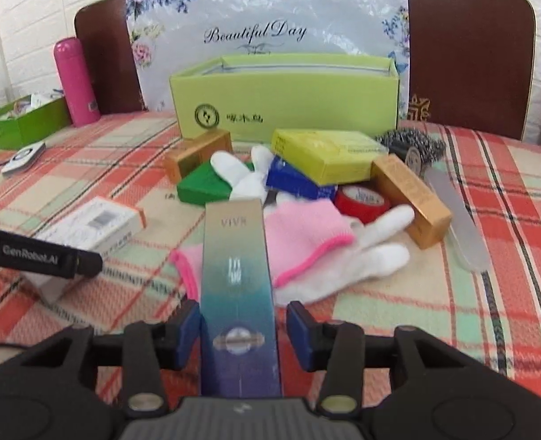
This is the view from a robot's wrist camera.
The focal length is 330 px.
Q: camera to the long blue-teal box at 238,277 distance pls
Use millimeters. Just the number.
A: 143
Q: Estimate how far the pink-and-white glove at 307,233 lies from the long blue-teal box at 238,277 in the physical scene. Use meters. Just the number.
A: 0.090
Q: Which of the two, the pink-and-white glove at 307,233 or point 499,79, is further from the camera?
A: point 499,79
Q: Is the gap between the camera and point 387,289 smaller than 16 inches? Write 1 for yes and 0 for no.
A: 1
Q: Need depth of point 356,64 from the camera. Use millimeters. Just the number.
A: 442
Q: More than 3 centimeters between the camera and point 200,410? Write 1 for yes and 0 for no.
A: 1
